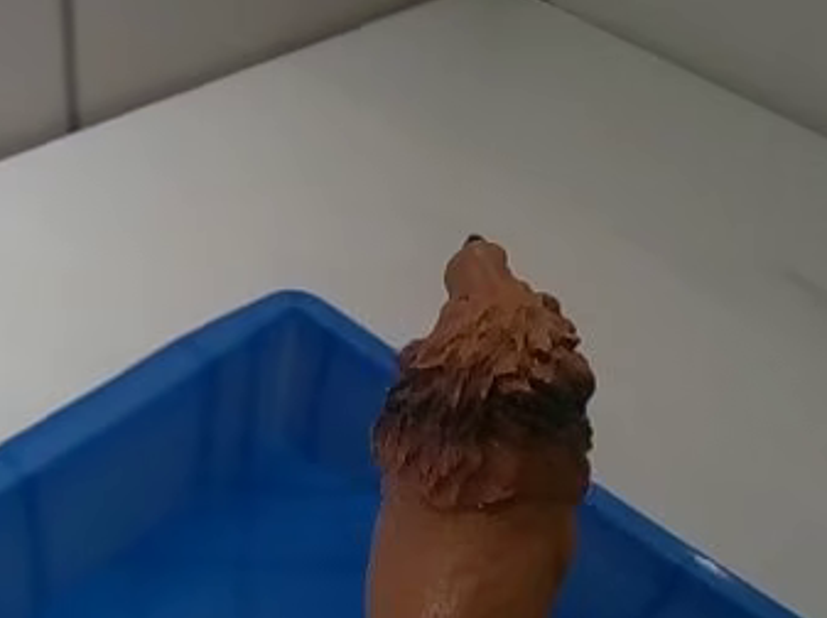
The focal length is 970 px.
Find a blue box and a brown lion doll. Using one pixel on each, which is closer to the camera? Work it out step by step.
Blue box: pixel (128, 599), depth ≈ 32.1 cm
Brown lion doll: pixel (484, 427), depth ≈ 15.4 cm
Comparison: 15.4 < 32.1
Closer: brown lion doll
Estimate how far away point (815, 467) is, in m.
0.435
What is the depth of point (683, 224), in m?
0.568
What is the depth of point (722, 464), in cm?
42.5
